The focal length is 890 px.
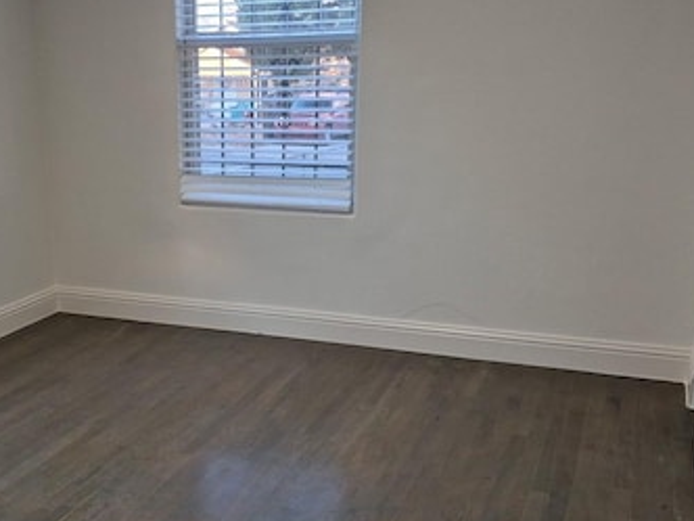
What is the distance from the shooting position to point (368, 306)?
4408mm

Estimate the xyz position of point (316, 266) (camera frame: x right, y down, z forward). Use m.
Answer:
(-0.16, 0.03, 4.45)

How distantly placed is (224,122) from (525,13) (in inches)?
58.4

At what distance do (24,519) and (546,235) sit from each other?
2.56m

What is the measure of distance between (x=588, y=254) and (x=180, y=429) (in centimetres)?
195

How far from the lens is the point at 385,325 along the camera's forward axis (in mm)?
4387

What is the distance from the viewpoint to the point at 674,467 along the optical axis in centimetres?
322

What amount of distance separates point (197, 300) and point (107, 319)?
0.54 metres

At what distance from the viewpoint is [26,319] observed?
458 cm

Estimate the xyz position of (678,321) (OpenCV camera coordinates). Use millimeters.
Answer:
(1399, 267, 4042)

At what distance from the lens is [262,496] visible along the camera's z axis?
2.87m

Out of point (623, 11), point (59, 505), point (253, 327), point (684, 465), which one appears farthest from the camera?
point (253, 327)

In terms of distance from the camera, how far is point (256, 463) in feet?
10.2

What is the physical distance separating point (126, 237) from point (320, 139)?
3.92ft

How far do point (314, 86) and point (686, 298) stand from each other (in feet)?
6.18

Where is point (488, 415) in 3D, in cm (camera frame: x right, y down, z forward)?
(55, 62, 362)

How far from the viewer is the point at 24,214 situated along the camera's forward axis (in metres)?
4.52

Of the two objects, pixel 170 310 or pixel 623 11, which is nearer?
pixel 623 11

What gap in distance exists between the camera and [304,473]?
3.04 m

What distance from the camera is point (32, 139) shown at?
4.56 meters

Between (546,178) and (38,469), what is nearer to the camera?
(38,469)

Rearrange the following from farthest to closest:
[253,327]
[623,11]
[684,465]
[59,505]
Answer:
[253,327], [623,11], [684,465], [59,505]

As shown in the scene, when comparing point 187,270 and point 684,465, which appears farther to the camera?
point 187,270
